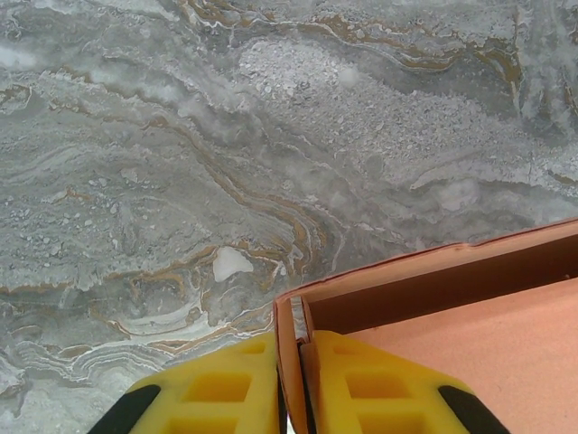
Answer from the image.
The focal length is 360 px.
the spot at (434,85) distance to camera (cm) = 21
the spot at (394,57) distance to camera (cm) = 21
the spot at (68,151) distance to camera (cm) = 20
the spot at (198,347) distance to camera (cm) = 19
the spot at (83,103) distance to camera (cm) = 20
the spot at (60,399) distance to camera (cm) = 18
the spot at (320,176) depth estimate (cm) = 20
